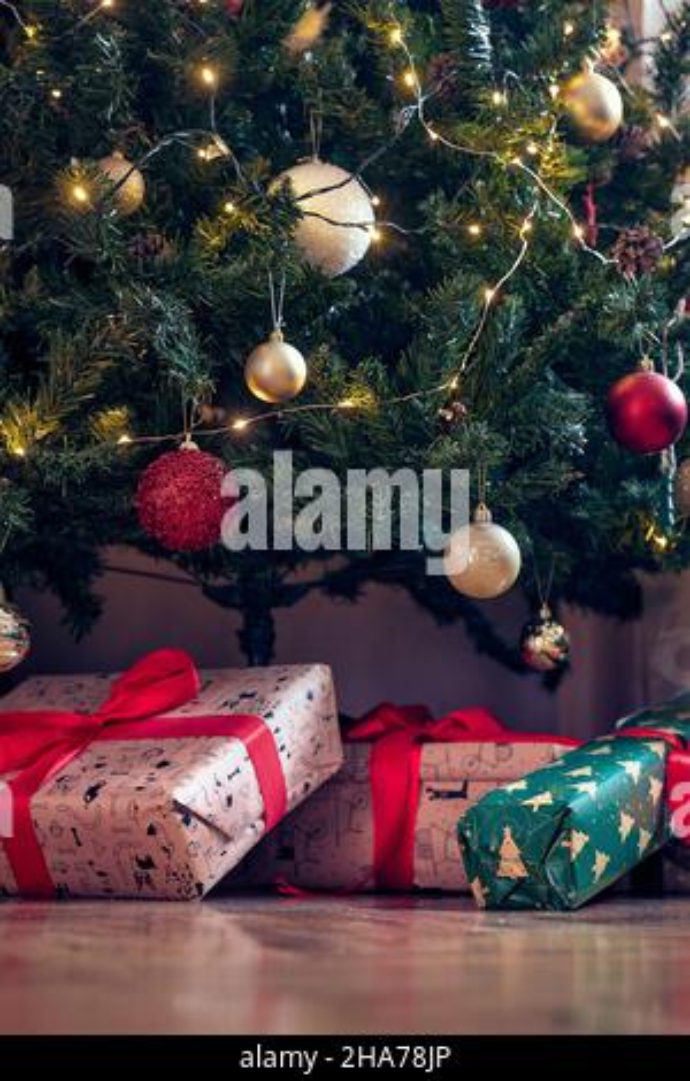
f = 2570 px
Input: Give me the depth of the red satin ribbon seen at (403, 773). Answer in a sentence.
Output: It's roughly 2.21 m from the lens.
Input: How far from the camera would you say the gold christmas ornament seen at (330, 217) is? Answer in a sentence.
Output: The gold christmas ornament seen at (330, 217) sits about 2.09 m away.
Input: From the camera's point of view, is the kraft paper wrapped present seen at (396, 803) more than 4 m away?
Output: No.
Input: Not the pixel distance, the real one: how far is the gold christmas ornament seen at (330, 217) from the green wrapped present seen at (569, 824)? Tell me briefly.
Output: About 0.53 m.
